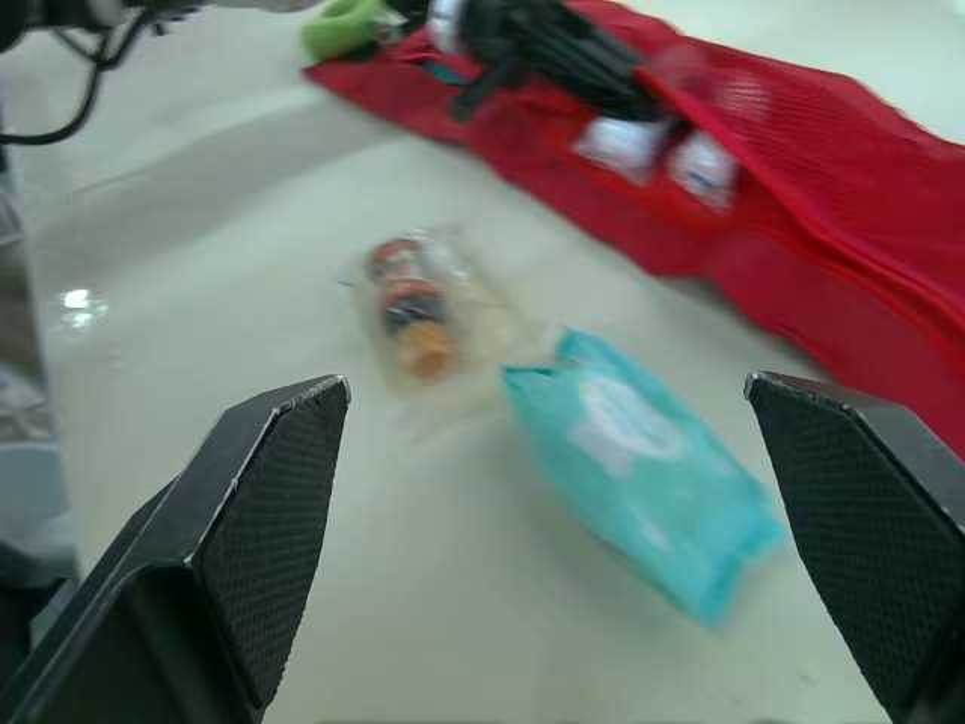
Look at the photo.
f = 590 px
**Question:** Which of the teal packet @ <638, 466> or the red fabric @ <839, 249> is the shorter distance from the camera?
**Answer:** the teal packet

